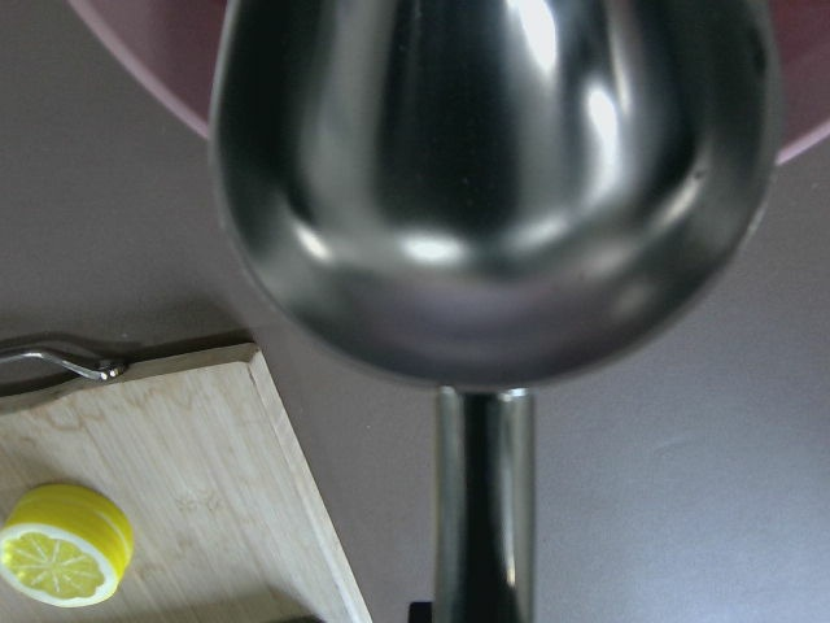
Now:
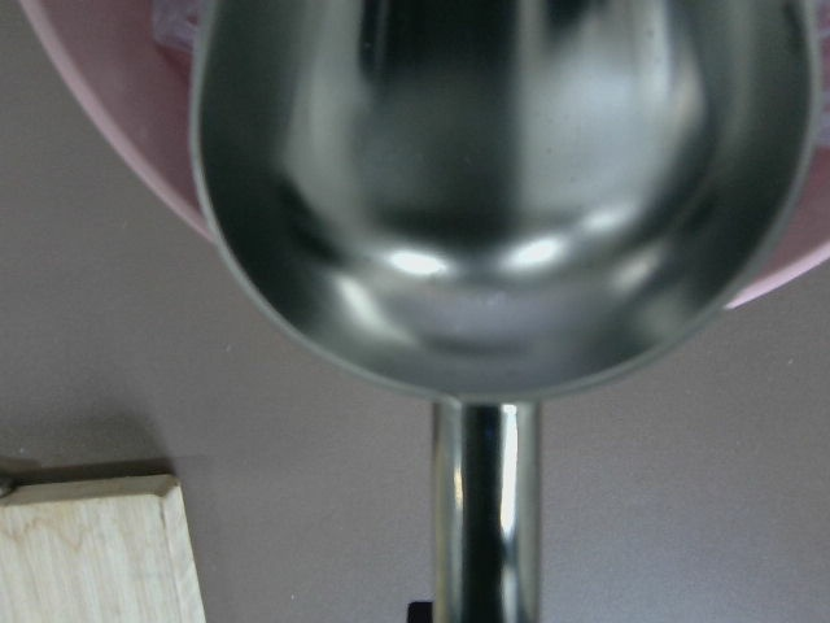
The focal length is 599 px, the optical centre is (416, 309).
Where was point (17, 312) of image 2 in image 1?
[90, 220]
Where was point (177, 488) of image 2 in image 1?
[258, 353]
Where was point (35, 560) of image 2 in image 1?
[158, 419]
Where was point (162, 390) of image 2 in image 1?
[229, 273]
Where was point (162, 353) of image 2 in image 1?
[222, 242]
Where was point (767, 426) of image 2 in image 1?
[789, 248]
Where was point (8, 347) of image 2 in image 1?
[90, 252]
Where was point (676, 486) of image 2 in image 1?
[699, 309]
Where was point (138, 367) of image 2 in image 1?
[204, 257]
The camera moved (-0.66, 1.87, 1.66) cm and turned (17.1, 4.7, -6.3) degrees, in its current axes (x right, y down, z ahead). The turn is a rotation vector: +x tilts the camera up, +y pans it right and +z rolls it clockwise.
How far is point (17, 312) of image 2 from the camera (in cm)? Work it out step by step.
Match in image 1: (90, 220)
Lens distortion: small
With the camera's turn undone = (90, 220) rotated by (-17.1, -4.7, 6.3) degrees = (29, 360)
Disparity in y = 360 - 312 = 48 px
Pixels from centre = 360 - 309 = 51 px
Depth = (focal length · move down - pixels from centre · move ahead) / disparity = (599 · 1.87 - 51 · 1.66) / 48 = (1120.13 - 84.66) / 48 = 1035.47 / 48 = 21.6 cm
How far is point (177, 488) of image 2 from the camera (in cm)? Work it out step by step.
Match in image 1: (258, 353)
Lens distortion: small
With the camera's turn undone = (258, 353) rotated by (-17.1, -4.7, 6.3) degrees = (177, 523)
Disparity in y = 523 - 488 = 35 px
Pixels from centre = 523 - 309 = 214 px
Depth = (focal length · move down - pixels from centre · move ahead) / disparity = (599 · 1.87 - 214 · 1.66) / 35 = (1120.13 - 355.24) / 35 = 764.89 / 35 = 21.9 cm
